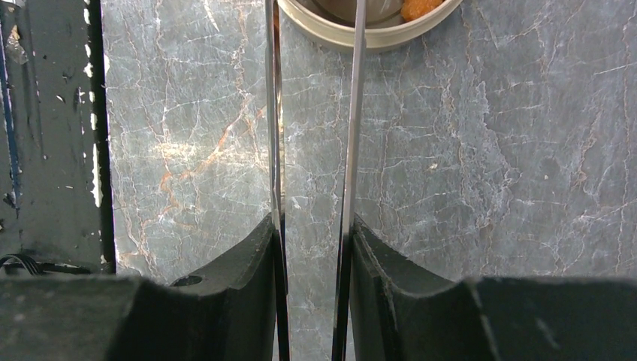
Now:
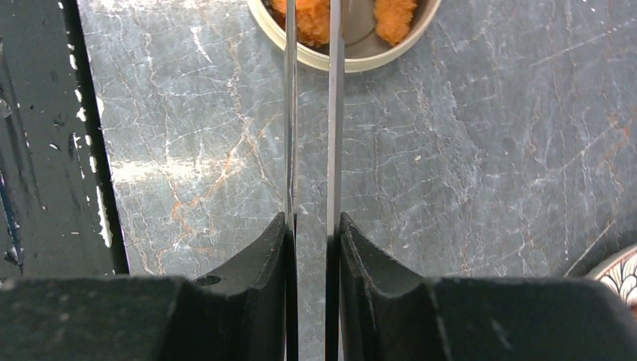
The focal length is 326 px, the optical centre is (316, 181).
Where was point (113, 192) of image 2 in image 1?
[108, 153]
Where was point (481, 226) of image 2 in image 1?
[502, 259]
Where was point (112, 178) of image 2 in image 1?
[109, 138]
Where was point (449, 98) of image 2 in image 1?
[481, 101]
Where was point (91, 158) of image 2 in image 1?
[92, 115]
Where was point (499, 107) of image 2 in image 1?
[544, 121]
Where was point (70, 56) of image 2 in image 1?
[85, 10]
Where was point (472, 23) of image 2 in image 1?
[522, 15]
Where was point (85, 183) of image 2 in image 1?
[84, 138]
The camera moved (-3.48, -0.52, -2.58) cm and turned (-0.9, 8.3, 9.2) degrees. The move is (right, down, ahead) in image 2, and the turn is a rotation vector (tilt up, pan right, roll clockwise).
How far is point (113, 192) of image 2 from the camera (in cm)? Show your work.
In image 1: (108, 153)
Lens distortion: small
Without the rotation = (108, 153) rotated by (0.9, -8.3, -9.2) degrees = (32, 186)
Shift in x = 32 - 113 = -81 px
Pixels from centre = 32 - 316 = -284 px
Depth = (focal length · move right - pixels from centre · move ahead) / shift = (326 · (-3.48) - (-284) · (-2.58)) / (-81) = (-1134.48 - 732.72) / (-81) = -1867.2 / (-81) = 23.1 cm
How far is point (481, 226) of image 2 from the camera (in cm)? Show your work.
In image 1: (502, 259)
Lens distortion: small
Without the rotation = (502, 259) rotated by (0.9, -8.3, -9.2) degrees = (452, 224)
Shift in x = 452 - 481 = -29 px
Pixels from centre = 452 - 316 = 136 px
Depth = (focal length · move right - pixels from centre · move ahead) / shift = (326 · (-3.48) - 136 · (-2.58)) / (-29) = (-1134.48 - (-350.88)) / (-29) = -783.6 / (-29) = 27.0 cm
